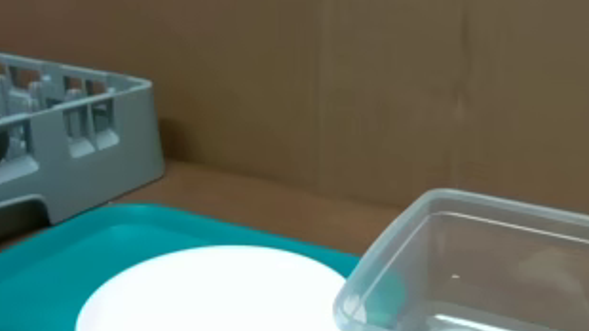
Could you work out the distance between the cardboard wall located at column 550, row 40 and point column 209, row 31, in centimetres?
36
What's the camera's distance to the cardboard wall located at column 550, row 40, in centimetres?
54
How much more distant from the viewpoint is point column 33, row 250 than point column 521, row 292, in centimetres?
13
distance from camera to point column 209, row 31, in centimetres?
71
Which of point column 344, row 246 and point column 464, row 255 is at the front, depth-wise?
point column 464, row 255
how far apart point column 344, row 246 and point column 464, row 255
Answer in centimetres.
17
